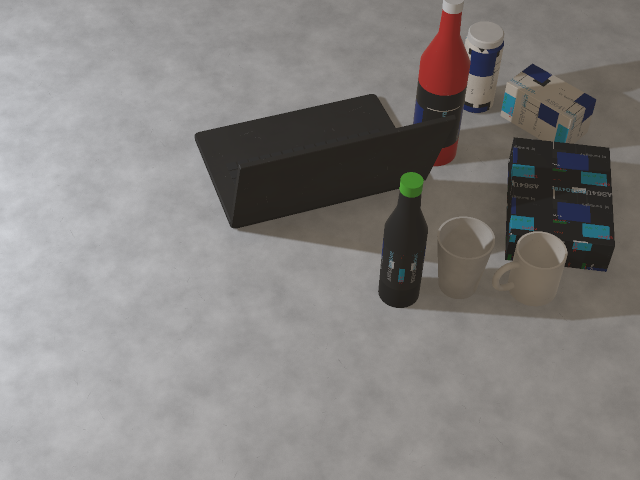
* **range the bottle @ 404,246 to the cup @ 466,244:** 0.15 meters
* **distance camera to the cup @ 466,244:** 1.58 meters
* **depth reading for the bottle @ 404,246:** 1.47 meters
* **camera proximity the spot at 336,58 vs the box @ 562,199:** the box @ 562,199
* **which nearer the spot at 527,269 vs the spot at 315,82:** the spot at 527,269
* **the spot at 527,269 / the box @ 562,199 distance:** 0.17 meters
